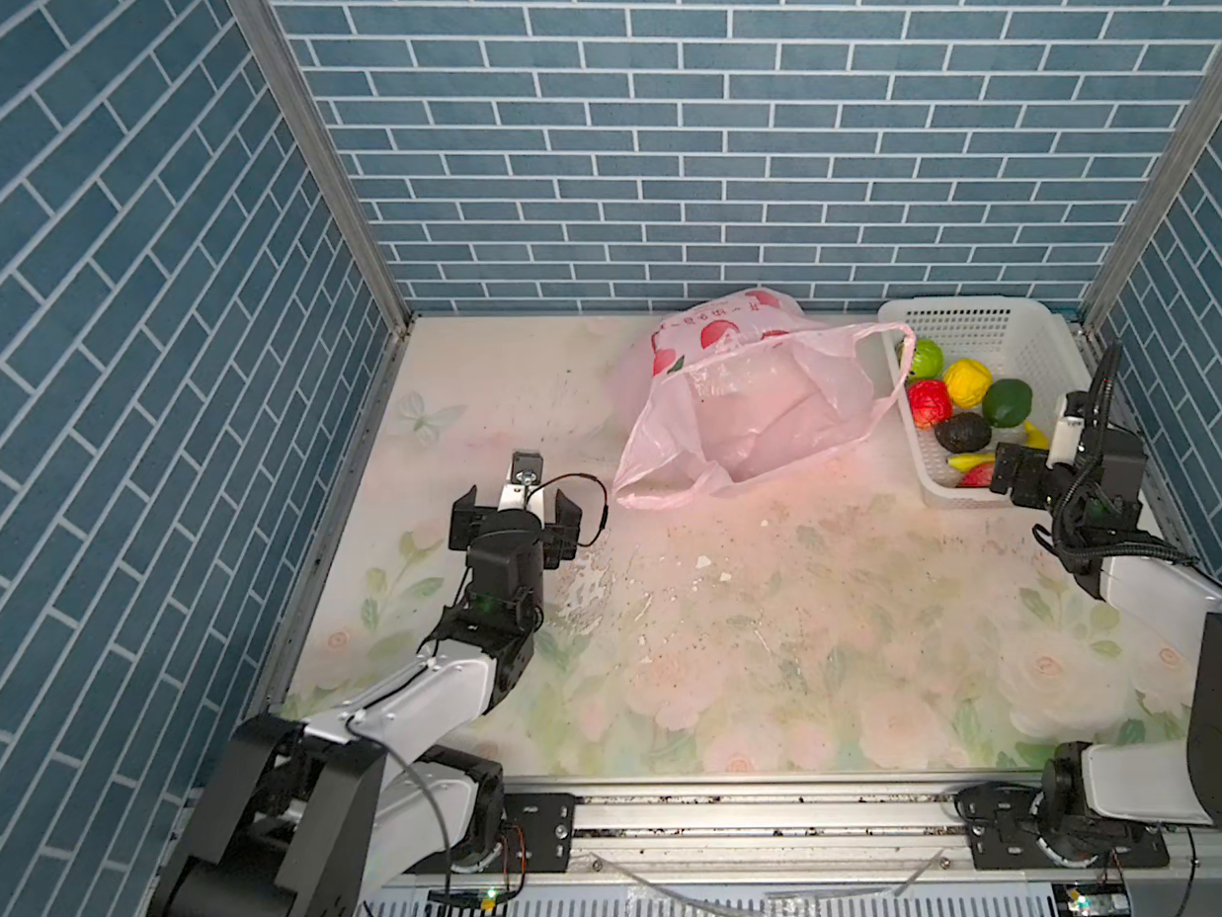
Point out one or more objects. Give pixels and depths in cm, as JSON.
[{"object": "yellow banana", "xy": [955, 462], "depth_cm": 101.7}, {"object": "red apple", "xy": [929, 401], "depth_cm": 103.8}, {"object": "dark avocado", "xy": [963, 433], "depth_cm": 102.0}, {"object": "pink plastic bag", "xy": [741, 389], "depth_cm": 113.3}, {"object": "dark green lime", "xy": [1007, 402], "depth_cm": 106.8}, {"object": "white perforated plastic basket", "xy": [1018, 339], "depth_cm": 116.1}]
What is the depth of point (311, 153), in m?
1.01
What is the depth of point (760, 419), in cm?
109.9
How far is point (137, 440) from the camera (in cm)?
71.0
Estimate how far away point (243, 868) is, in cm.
41.8
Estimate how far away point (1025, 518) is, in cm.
99.0
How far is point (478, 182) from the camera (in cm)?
107.0
